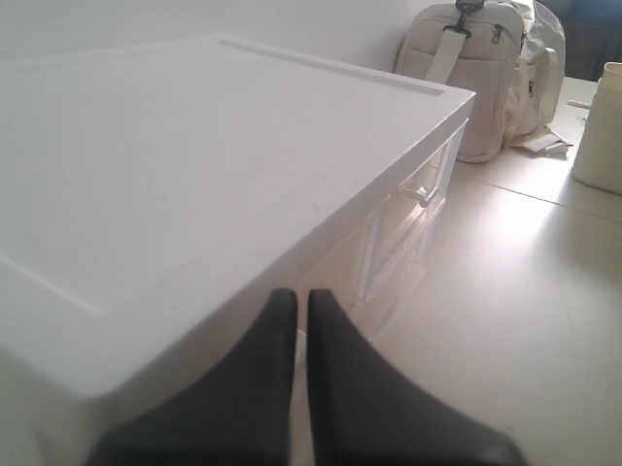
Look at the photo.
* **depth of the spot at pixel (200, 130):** 25.3 centimetres
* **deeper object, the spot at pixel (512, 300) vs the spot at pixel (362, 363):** the spot at pixel (512, 300)
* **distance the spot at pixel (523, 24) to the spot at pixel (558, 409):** 75.4 centimetres
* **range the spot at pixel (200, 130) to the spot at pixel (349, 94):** 13.0 centimetres
